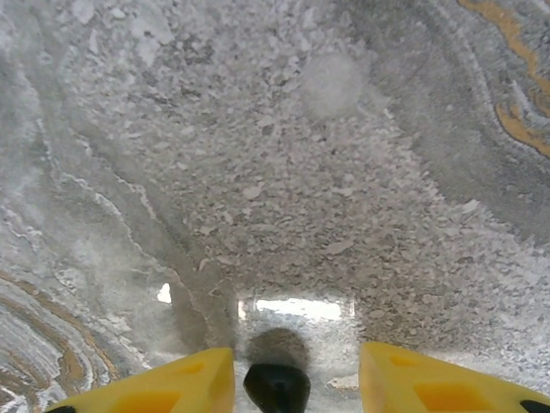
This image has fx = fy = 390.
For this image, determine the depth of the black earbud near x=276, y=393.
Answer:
9.2cm
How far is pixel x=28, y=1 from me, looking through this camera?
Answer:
7.3cm
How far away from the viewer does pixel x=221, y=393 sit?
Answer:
7.9cm
